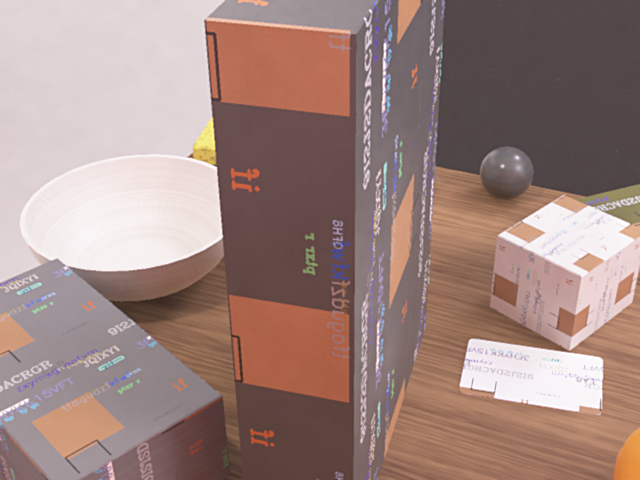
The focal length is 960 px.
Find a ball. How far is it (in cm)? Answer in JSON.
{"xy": [506, 173], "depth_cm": 76.4}
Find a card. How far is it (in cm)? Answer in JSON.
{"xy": [533, 376], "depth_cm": 61.0}
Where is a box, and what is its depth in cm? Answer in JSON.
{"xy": [565, 270], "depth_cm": 60.5}
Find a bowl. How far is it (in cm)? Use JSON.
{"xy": [130, 224], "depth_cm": 74.9}
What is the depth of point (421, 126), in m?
0.51
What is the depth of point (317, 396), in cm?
44.0
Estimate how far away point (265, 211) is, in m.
0.39
